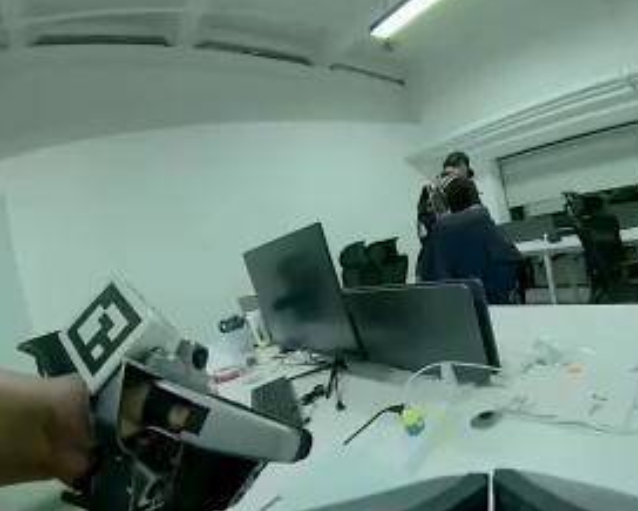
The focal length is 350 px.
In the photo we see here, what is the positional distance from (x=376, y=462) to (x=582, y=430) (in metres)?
0.37

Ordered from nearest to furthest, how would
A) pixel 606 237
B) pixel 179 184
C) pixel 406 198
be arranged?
pixel 606 237
pixel 179 184
pixel 406 198

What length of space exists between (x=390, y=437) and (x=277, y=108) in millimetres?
3739

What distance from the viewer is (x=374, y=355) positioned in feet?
3.62

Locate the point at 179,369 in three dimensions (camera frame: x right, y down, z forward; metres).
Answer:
(-0.107, 0.080, 0.276)

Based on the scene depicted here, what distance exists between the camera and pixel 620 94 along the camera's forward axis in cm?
218.2

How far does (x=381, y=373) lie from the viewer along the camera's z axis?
1.05 meters

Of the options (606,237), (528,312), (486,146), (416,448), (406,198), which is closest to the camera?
(416,448)

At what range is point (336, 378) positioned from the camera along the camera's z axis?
1.13 m

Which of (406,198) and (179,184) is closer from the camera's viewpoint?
(179,184)

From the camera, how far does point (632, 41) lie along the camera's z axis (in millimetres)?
2074

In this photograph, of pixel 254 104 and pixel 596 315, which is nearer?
pixel 596 315

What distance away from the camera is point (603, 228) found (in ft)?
6.21

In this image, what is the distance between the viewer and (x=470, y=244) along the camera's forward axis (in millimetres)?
1556

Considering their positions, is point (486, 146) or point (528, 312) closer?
point (528, 312)

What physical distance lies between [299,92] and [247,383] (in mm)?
3367

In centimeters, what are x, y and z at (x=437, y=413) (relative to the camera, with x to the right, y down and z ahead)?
(21.5, 31.7, 64.1)

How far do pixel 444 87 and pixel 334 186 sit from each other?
1840 mm

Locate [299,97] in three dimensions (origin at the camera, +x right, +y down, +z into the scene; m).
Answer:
(-0.291, -1.678, 3.941)

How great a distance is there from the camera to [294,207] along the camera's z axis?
12.230ft

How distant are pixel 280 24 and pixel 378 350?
3690mm

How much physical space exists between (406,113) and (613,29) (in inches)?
104.72

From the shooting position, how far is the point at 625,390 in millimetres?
441
